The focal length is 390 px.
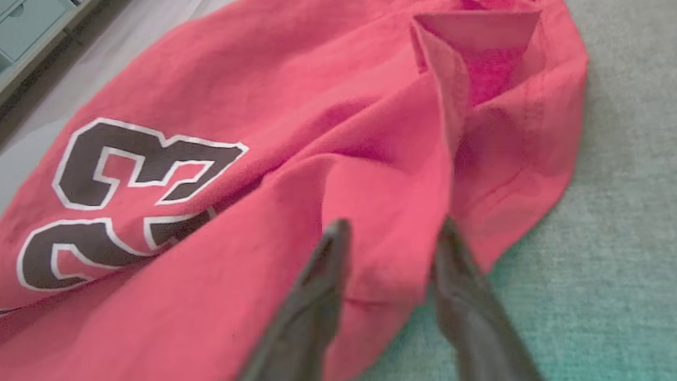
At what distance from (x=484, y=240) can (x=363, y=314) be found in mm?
42

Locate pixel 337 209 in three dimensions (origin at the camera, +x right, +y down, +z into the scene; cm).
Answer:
(0.0, 0.6, 12.5)

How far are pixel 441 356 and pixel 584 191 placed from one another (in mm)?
67

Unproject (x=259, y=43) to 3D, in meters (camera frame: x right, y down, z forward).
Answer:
(-0.041, -0.076, 0.207)

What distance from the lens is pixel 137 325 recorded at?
0.147 meters

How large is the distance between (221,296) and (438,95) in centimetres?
9.5

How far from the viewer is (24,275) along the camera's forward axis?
0.533ft

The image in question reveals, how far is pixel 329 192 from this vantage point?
0.131 m

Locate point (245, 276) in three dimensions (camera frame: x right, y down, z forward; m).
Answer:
(-0.030, 0.028, 0.130)

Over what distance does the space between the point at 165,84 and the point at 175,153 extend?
3.5 cm

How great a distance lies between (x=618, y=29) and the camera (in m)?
0.149

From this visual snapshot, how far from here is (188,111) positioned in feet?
0.626

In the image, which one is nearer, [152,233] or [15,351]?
[152,233]

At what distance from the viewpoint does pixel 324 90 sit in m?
0.188

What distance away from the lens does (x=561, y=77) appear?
112 millimetres

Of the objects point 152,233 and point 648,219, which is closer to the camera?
point 648,219

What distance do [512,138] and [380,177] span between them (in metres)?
0.044

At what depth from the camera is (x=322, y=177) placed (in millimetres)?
136

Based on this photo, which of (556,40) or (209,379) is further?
(556,40)

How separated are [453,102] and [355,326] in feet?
0.242

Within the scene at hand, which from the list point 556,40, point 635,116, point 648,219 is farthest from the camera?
point 556,40

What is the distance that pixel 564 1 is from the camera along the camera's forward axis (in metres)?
0.178

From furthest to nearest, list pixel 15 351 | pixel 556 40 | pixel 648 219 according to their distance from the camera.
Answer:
pixel 15 351 → pixel 556 40 → pixel 648 219
